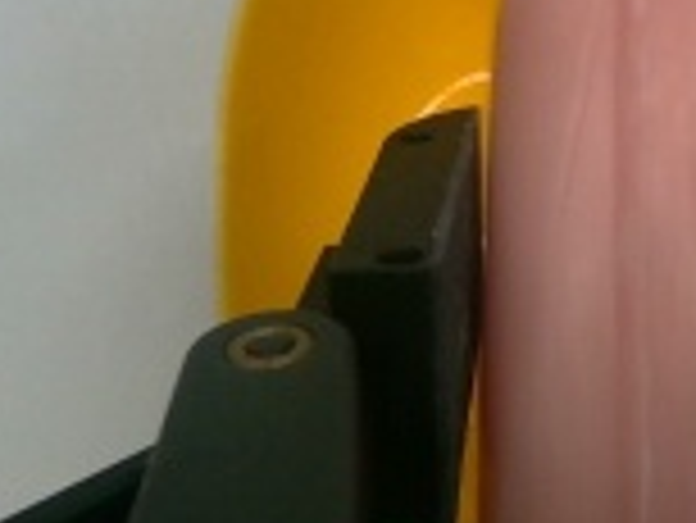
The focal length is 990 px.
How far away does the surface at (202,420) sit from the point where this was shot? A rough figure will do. 3 inches
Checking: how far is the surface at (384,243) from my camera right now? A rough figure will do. 3 inches
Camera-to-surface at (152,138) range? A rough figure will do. 7 inches
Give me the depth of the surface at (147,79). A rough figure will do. 7 inches
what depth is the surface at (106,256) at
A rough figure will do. 7 inches
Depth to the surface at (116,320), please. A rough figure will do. 7 inches
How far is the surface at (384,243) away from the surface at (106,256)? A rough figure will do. 4 inches
